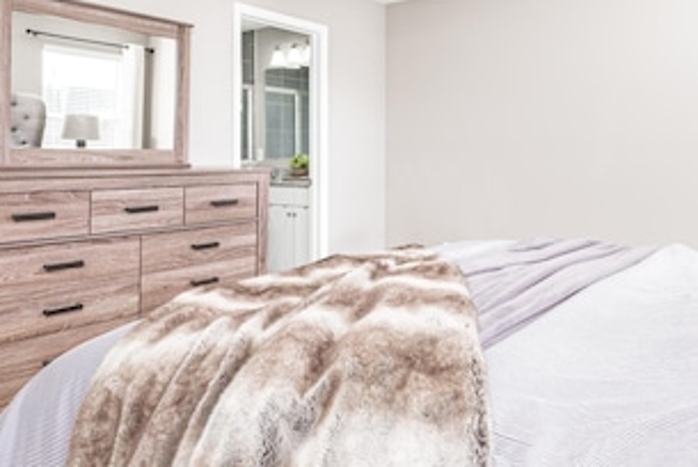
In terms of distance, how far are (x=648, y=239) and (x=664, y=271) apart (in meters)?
1.86

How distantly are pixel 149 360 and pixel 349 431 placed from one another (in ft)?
1.43

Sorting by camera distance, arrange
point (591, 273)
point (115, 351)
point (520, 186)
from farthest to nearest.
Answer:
point (520, 186) > point (591, 273) > point (115, 351)

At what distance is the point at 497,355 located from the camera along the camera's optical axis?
1181 mm

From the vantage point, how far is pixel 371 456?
799 mm

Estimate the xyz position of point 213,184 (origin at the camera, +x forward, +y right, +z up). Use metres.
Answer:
(3.23, -0.68, 0.28)

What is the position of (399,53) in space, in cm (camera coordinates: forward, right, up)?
(460, 43, 146)

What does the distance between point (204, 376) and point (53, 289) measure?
6.31 feet

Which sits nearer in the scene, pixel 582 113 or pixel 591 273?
pixel 591 273

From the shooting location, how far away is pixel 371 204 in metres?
4.76

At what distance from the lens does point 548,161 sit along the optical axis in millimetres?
3899

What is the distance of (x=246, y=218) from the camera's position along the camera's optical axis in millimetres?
3398

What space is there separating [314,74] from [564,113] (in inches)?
71.7

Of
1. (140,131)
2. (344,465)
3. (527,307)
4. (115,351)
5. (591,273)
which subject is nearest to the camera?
(344,465)

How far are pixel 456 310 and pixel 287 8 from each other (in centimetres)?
336

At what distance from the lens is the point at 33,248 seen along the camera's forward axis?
261 centimetres

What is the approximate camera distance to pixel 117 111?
126 inches

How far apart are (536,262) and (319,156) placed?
8.71ft

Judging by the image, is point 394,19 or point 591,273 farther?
point 394,19

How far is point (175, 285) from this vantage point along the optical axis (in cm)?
311

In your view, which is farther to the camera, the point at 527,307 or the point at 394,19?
the point at 394,19

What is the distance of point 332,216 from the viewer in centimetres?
449

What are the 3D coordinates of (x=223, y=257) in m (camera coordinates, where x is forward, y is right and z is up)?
(3.31, -0.63, -0.10)
